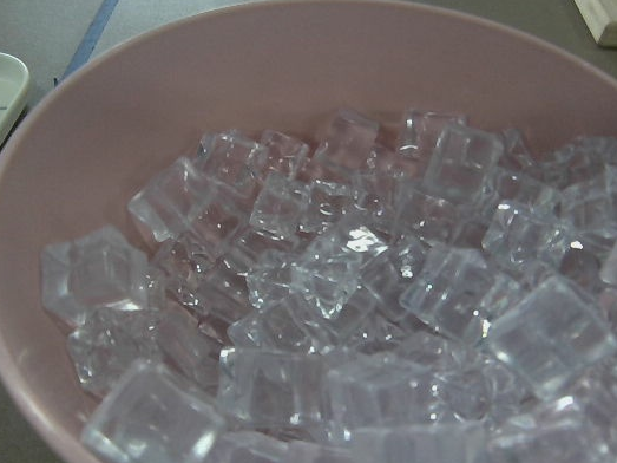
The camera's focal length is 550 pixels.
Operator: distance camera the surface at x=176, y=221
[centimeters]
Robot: ~21.8 cm
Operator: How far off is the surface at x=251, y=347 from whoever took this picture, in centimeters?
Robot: ~16.6 cm
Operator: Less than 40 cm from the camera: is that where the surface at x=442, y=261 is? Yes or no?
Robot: yes
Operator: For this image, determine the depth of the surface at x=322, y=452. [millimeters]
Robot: ~109 mm
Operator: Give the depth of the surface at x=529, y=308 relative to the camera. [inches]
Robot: ~5.9 in
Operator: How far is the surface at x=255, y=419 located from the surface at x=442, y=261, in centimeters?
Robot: ~8.2 cm
